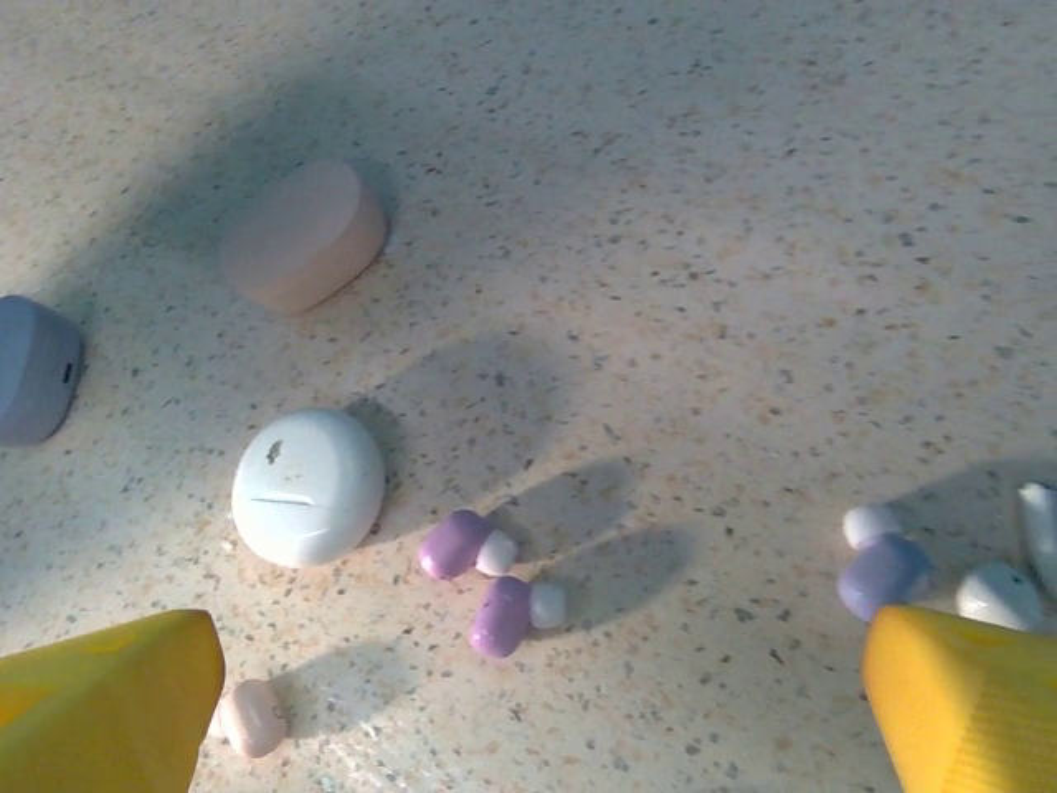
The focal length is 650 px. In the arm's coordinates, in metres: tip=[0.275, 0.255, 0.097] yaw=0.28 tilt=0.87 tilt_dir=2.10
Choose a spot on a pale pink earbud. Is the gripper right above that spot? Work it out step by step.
Pale pink earbud: pixel (253, 717)
Spot straight below the gripper: (631, 647)
Error right in the picture ≈ -0.106 m
Error up in the picture ≈ -0.018 m
Picture right, in the arm's axes = (cos(yaw), sin(yaw)) = (cos(0.28), sin(0.28)) = (0.961, 0.276)
Picture up, in the arm's axes = (-sin(yaw), cos(yaw)) = (-0.276, 0.961)
Move = error right × picture right + error up × picture up = -0.106 × (0.961, 0.276) + (-0.018) × (-0.276, 0.961) = (-0.097, -0.047) m
New position = tip + move = (0.275, 0.255) + (-0.097, -0.047) = (0.178, 0.208) m
Distance to move = √((-0.097)² + (-0.047)²) = 0.108 m
Lined up (within 0.02 m)? 0.108 ≥ 0.02, so no
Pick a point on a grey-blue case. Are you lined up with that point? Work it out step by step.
Grey-blue case: pixel (30, 367)
Spot straight below the gripper: (631, 647)
Error right in the picture ≈ -0.215 m
Error up in the picture ≈ 0.099 m
Picture right, in the arm's axes = (cos(yaw), sin(yaw)) = (cos(0.28), sin(0.28)) = (0.961, 0.276)
Picture up, in the arm's axes = (-sin(yaw), cos(yaw)) = (-0.276, 0.961)
Move = error right × picture right + error up × picture up = -0.215 × (0.961, 0.276) + 0.099 × (-0.276, 0.961) = (-0.234, 0.036) m
New position = tip + move = (0.275, 0.255) + (-0.234, 0.036) = (0.041, 0.291) m
Distance to move = √((-0.234)² + 0.036²) = 0.237 m
Lined up (within 0.02 m)? 0.237 ≥ 0.02, so no
